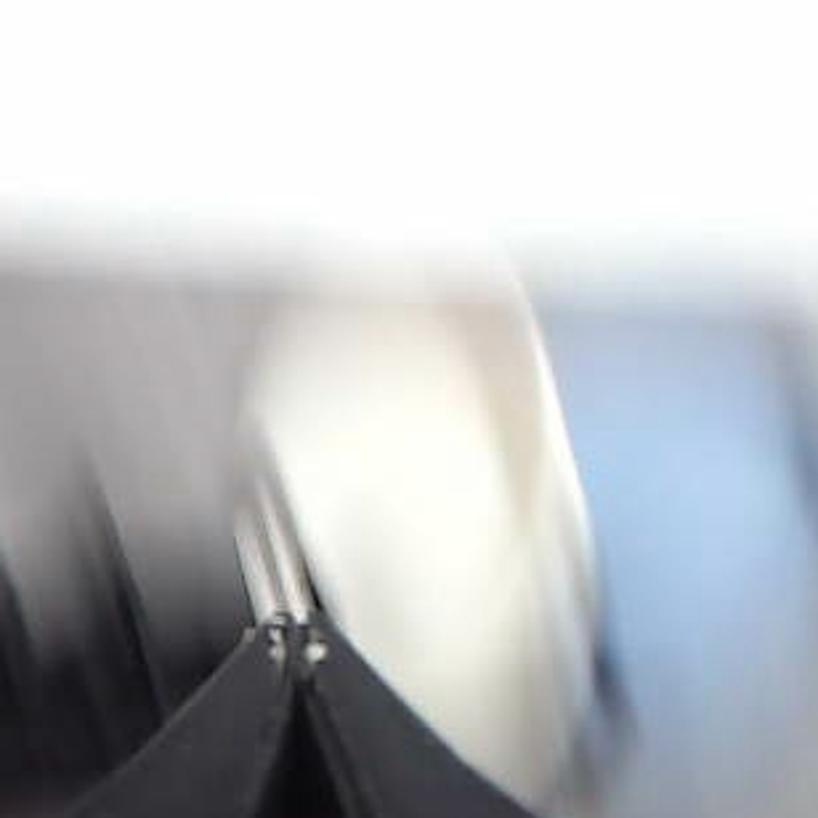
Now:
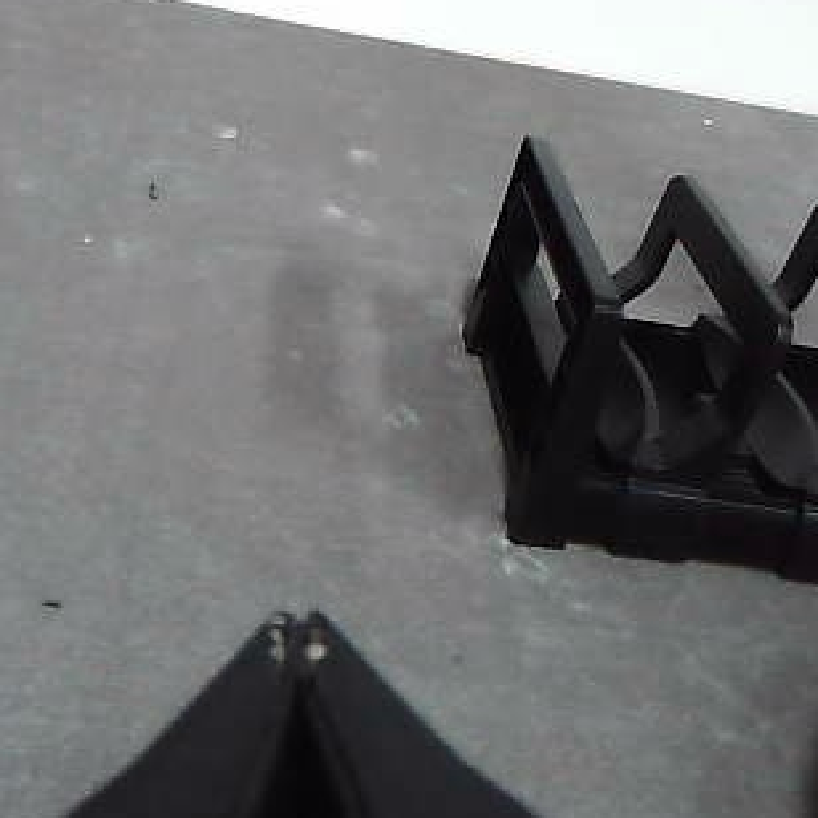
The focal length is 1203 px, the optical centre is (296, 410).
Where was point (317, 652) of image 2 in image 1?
on the gripper
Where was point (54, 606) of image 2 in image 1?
out of view
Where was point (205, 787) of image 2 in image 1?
on the gripper
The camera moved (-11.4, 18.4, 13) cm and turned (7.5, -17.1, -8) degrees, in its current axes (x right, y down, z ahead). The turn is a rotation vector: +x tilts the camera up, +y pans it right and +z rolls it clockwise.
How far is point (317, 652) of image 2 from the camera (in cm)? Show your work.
Same point in image 1: it moves with the camera, so can't triangulate
Depth ≈ 11.8 cm
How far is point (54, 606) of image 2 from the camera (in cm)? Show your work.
Same point in image 1: out of view, so can't triangulate
Depth ≈ 29.1 cm
